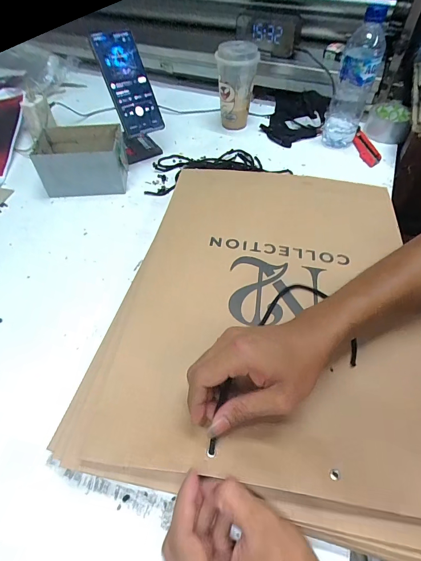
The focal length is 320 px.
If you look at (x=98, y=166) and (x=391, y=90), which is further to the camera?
(x=391, y=90)

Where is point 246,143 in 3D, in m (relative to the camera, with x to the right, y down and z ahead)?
(0.078, -0.295, 0.691)

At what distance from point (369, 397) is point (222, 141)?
1.873 feet

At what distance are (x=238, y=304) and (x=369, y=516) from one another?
0.727 feet

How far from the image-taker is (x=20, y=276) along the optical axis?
1.508 ft

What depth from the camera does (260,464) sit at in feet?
0.891

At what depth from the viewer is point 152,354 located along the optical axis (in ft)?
1.147

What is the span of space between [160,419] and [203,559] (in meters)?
0.115

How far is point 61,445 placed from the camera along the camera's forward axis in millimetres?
294

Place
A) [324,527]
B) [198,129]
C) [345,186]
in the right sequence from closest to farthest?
[324,527] → [345,186] → [198,129]

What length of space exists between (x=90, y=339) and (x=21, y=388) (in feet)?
0.292

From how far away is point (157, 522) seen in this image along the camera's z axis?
0.286 metres

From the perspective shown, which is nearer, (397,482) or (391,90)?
(397,482)

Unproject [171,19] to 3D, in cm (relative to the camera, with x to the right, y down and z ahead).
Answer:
(-11.3, -76.6, 93.9)

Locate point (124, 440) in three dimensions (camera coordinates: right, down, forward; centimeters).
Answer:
(-7.7, 14.4, 28.6)

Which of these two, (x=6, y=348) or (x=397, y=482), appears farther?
(x=6, y=348)

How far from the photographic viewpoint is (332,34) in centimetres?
73.0

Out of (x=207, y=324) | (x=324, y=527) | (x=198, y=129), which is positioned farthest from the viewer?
(x=198, y=129)

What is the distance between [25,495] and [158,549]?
136 mm

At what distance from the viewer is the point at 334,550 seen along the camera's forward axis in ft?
0.889

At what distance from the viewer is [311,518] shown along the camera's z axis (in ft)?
0.851

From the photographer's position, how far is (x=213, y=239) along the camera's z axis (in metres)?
0.422

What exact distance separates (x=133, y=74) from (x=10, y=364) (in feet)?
1.672
